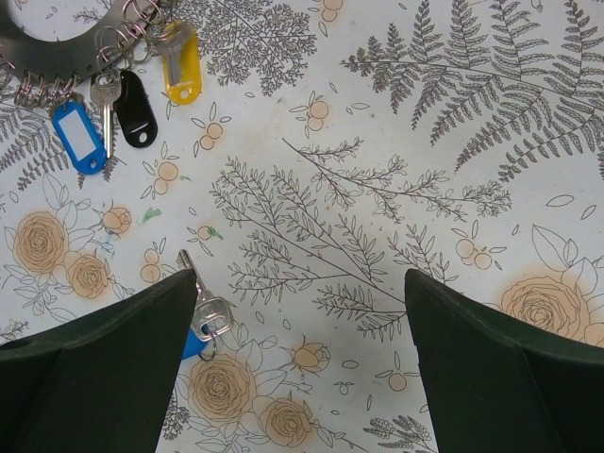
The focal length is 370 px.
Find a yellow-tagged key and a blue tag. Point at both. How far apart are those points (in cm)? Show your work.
Yellow-tagged key: at (176, 47), depth ≈ 21.6 cm
Blue tag: at (74, 127), depth ≈ 22.6 cm
Difference across the image ≈ 8.0 cm
Depth difference = 22.6 − 21.6 = 1.0 cm
Total distance = √(difference across the image² + depth difference²) = √(8.0² + 1.0²) = 8.1 cm
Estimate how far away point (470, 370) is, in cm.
9.0
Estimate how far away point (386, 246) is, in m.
0.193
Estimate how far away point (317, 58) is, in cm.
20.1
